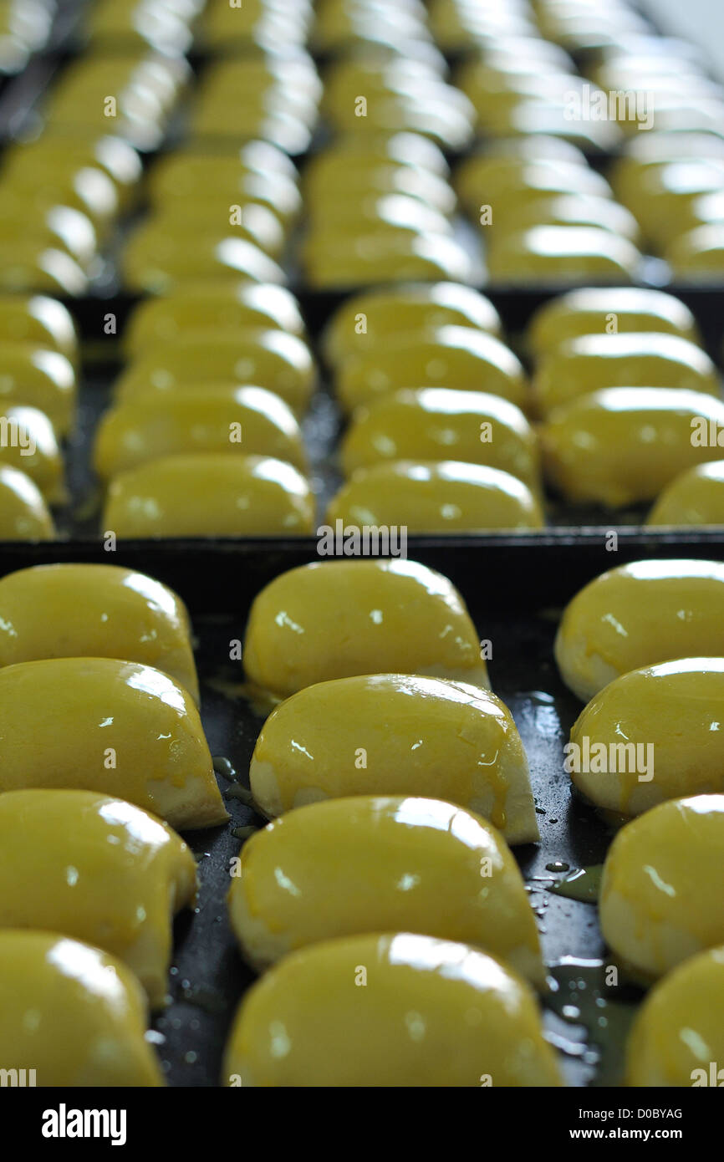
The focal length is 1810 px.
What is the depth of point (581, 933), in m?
0.588
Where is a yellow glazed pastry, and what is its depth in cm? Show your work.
Position in the image: (390, 1019)
Endpoints: (236, 1019), (538, 1019)
Span in the image = 538 - 236 = 302 px
Physical span: about 8.3 cm
Distance = focal length * physical span / span in the image = 1810 * 8.3 / 302 = 49.7 cm
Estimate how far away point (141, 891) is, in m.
0.551
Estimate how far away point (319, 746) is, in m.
0.613
